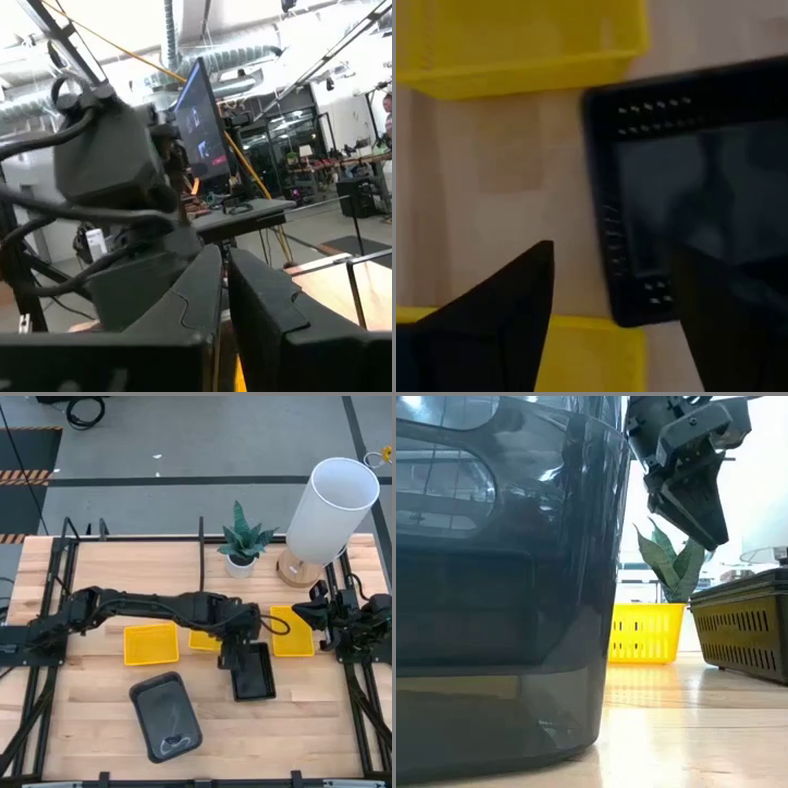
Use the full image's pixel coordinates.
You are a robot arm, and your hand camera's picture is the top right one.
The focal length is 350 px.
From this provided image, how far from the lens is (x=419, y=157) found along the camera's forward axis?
0.825ft

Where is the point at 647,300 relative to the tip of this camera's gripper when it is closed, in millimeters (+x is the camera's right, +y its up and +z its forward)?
(23, -40, 93)

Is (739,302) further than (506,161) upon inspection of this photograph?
No

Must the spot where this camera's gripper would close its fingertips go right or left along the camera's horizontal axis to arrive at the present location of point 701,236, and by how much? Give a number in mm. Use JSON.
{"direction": "right", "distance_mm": 62}

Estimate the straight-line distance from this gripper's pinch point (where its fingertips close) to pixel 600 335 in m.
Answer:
0.129

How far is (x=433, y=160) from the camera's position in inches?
9.86

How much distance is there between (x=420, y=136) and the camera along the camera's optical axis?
0.254 meters

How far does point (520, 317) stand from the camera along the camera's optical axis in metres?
0.067

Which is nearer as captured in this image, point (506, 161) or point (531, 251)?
point (531, 251)

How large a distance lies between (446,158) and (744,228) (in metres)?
0.208

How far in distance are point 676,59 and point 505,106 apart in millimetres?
126

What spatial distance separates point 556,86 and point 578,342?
168 millimetres

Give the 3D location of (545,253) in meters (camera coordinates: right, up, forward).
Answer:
(-0.012, -0.015, 0.093)

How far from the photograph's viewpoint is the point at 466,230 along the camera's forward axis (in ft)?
0.788

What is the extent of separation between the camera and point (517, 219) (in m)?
0.239

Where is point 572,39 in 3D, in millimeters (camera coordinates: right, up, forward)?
(-14, 112, 253)

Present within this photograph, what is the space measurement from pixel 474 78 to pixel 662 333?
0.629 ft

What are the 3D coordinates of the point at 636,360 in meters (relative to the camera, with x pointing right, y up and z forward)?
(0.027, -0.102, 0.216)

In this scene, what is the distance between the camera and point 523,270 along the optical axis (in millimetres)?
81

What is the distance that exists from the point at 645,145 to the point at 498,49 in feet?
0.419

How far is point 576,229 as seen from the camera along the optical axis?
0.771ft

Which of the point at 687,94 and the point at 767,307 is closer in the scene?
the point at 767,307

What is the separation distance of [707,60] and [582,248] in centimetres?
15.8

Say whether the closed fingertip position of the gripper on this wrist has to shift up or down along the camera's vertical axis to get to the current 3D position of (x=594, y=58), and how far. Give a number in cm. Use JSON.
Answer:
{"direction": "up", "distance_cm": 9.5}

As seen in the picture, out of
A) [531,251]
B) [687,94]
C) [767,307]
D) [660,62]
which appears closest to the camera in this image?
[767,307]

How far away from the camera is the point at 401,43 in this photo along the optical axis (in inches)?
8.82

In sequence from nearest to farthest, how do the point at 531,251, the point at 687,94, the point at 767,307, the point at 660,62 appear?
the point at 767,307
the point at 531,251
the point at 687,94
the point at 660,62
